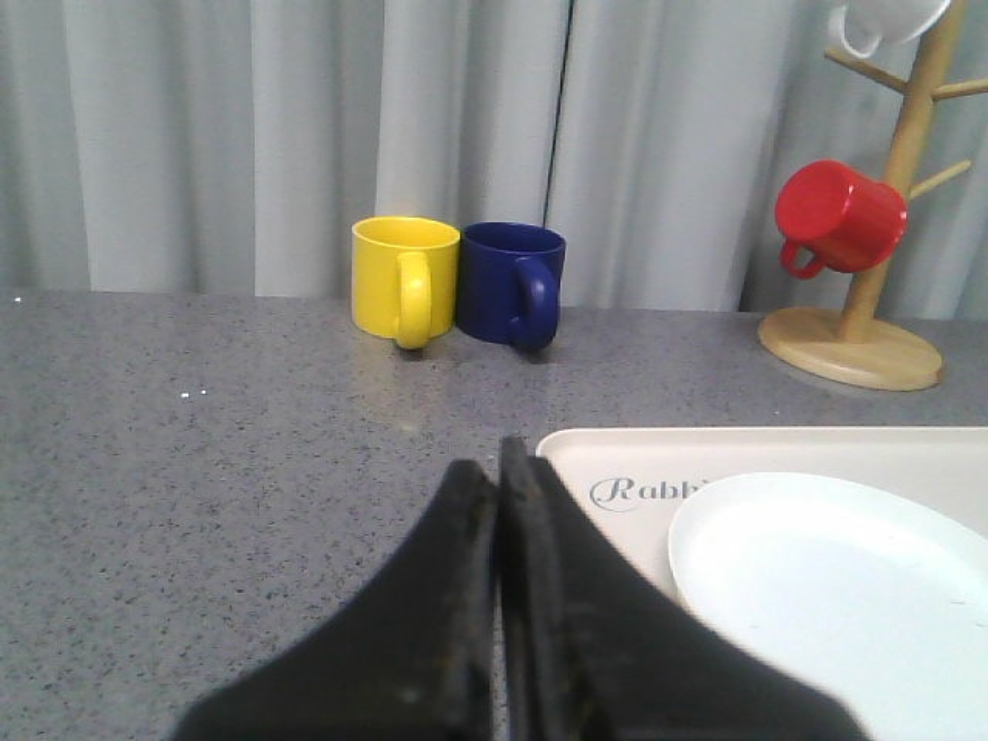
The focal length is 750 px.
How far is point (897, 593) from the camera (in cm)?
38.3
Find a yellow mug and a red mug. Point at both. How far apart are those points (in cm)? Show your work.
Yellow mug: pixel (406, 255), depth ≈ 57.6 cm
Red mug: pixel (839, 215), depth ≈ 55.6 cm
Gap across the image ≈ 31.9 cm
Depth gap = 57.6 − 55.6 = 2.0 cm
Total distance = √(gap across the image² + depth gap²) = √(31.9² + 2.0²) = 32.0 cm
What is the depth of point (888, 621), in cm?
36.5
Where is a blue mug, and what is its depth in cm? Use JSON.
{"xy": [510, 274], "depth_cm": 59.3}
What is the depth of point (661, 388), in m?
0.577
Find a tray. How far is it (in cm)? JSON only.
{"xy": [629, 477], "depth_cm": 45.7}
